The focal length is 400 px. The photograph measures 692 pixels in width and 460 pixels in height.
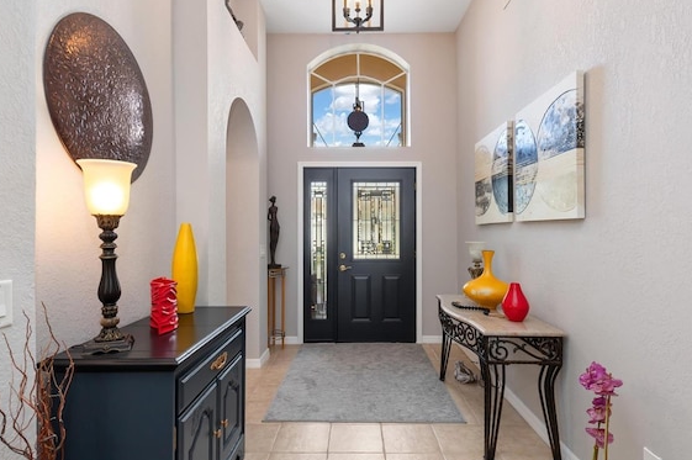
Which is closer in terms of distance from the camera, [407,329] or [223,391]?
[223,391]

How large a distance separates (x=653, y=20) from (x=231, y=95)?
8.98 ft

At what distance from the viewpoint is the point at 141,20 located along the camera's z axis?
7.26 feet

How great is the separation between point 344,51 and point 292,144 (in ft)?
4.52

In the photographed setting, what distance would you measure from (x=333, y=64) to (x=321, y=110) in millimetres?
603

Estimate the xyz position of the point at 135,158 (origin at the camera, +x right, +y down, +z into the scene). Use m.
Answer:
(-1.09, -0.37, 2.08)

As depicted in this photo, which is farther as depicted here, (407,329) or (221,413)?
(407,329)

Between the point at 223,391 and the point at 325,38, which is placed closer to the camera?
the point at 223,391

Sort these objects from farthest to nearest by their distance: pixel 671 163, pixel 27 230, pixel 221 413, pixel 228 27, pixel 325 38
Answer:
pixel 325 38, pixel 228 27, pixel 221 413, pixel 671 163, pixel 27 230

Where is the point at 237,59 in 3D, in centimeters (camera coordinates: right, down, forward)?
(-92, -145, 340)

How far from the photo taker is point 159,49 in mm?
2411

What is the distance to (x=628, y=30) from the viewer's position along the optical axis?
5.67 feet

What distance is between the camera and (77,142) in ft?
5.48

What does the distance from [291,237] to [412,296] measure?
1.65 m

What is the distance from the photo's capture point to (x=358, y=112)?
16.2ft

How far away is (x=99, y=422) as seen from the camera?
1.43 meters

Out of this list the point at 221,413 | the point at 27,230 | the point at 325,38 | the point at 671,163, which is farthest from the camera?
the point at 325,38

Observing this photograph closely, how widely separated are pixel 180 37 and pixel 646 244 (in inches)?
112

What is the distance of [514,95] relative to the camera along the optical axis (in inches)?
118

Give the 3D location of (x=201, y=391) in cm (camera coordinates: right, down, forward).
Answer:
(-62, 69, 173)

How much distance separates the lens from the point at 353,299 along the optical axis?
16.0 ft

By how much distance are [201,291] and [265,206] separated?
6.86 feet

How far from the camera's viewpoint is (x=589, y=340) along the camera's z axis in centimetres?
205
